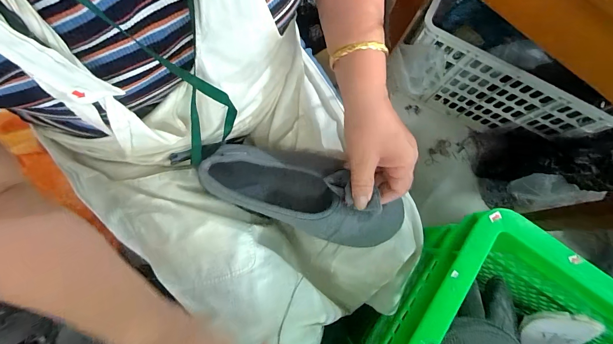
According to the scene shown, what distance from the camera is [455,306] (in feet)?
0.923

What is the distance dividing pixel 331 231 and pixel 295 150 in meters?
0.116

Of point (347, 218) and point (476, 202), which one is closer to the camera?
point (347, 218)

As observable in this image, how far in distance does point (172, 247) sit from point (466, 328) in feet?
1.142

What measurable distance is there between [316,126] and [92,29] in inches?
10.33

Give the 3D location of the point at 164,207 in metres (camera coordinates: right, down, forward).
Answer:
(-0.162, 0.041, 0.341)

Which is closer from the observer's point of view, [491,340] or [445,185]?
[491,340]

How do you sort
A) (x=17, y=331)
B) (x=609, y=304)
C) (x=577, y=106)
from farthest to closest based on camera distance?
(x=577, y=106) → (x=17, y=331) → (x=609, y=304)

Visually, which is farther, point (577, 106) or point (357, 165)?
point (577, 106)

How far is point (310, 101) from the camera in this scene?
1.324 feet

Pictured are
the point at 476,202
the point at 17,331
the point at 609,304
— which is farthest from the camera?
the point at 476,202

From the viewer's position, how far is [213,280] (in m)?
0.329

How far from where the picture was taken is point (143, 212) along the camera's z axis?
34.5cm

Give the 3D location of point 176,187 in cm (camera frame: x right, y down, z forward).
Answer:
(-15.1, 1.7, 34.6)

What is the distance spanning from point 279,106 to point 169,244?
21.5cm

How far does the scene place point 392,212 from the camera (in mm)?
339

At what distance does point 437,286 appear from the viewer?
293 mm

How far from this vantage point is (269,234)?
15.13 inches

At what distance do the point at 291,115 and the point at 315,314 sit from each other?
0.252 m

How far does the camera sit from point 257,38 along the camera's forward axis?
0.813 ft

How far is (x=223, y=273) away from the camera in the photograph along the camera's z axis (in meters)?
0.329

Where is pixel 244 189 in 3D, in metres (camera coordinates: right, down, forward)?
(-0.074, 0.021, 0.354)

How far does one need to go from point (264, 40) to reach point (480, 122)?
0.836 meters
